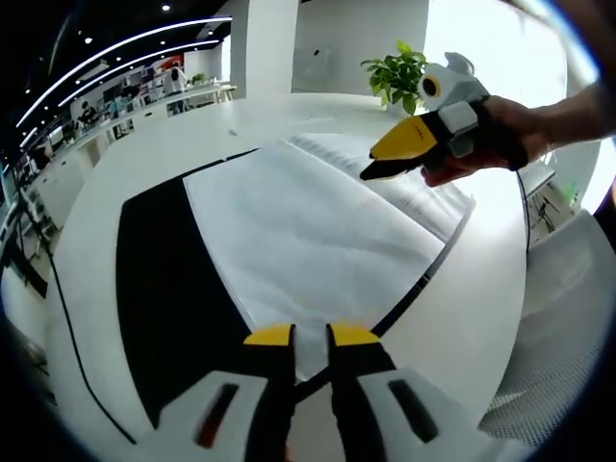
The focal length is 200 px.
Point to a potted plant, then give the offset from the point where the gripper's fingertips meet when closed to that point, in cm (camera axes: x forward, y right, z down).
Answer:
(395, 77), offset (48.1, 33.8, -68.3)

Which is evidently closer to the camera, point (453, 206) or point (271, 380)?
point (271, 380)

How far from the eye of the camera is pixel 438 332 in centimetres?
12.2

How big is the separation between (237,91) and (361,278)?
311.2cm

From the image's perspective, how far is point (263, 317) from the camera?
12.8 centimetres

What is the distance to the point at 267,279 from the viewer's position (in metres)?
0.149

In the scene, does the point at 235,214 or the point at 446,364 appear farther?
the point at 235,214

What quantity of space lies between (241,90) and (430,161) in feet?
9.668

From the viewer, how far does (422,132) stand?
0.378ft

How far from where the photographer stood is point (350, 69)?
2.171 m

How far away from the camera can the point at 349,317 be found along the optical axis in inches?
5.16

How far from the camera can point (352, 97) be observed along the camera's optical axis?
101.0 centimetres

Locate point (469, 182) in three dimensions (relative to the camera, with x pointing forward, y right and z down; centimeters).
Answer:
(32.4, 33.4, -10.3)

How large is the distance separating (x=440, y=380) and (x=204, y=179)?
1.111 feet

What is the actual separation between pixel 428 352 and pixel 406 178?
0.760ft

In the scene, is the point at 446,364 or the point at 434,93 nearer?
the point at 446,364

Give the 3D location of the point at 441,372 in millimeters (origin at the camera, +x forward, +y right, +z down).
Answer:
(98, 95, 103)

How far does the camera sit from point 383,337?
0.401 feet
